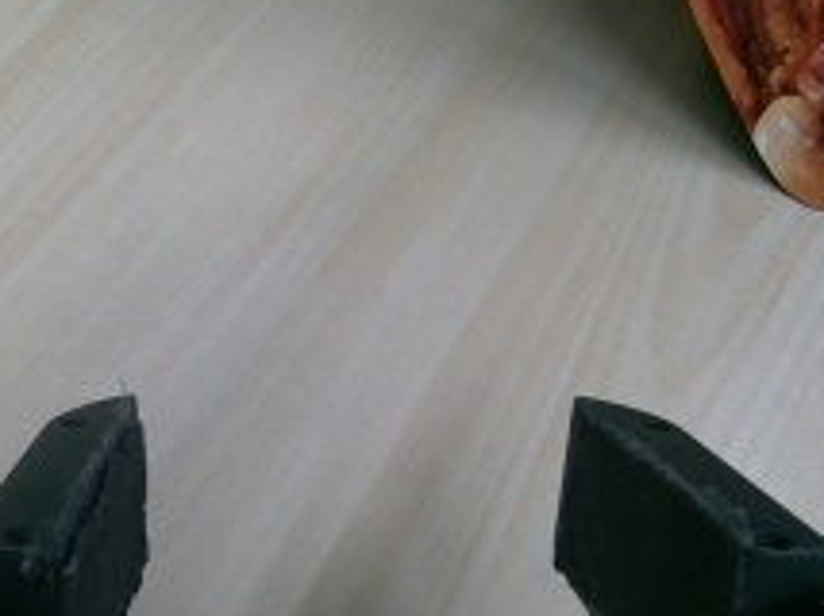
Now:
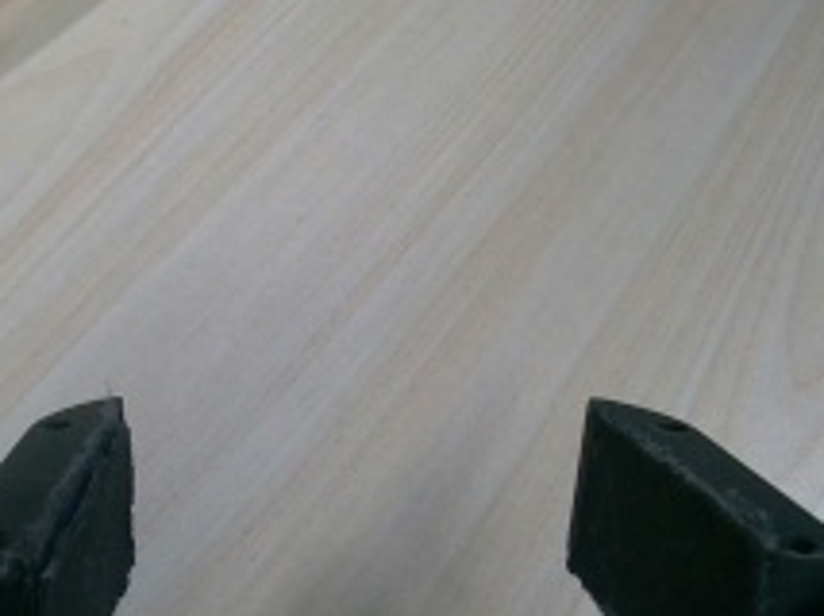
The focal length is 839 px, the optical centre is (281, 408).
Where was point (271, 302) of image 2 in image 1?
[110, 330]
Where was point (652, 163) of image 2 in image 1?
[516, 157]
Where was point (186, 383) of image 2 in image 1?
[17, 424]
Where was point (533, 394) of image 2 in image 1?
[388, 414]
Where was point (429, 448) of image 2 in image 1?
[277, 480]
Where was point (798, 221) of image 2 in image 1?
[667, 211]
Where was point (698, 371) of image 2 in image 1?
[562, 379]
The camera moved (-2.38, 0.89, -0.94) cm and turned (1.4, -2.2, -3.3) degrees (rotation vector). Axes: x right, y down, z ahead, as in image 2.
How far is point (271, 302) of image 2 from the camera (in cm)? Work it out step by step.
In image 1: (110, 330)
Lens distortion: small
Without the rotation = (110, 330) rotated by (-1.4, 2.2, 3.3) degrees = (148, 342)
Disparity in x = 148 - 271 = -123 px
Pixels from centre = 148 - 281 = -133 px
Depth = (focal length × move right - pixels from centre × move ahead) / disparity = (839 × (-2.38) - (-133) × (-0.94)) / (-123) = (-1996.82 - 125.02) / (-123) = -2121.84 / (-123) = 17.3 cm
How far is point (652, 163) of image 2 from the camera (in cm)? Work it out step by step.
In image 1: (516, 157)
Lens distortion: small
Without the rotation = (516, 157) rotated by (-1.4, 2.2, 3.3) degrees = (563, 191)
Disparity in x = 563 - 652 = -89 px
Pixels from centre = 563 - 281 = 282 px
Depth = (focal length × move right - pixels from centre × move ahead) / disparity = (839 × (-2.38) - 282 × (-0.94)) / (-89) = (-1996.82 - (-265.08)) / (-89) = -1731.74 / (-89) = 19.5 cm
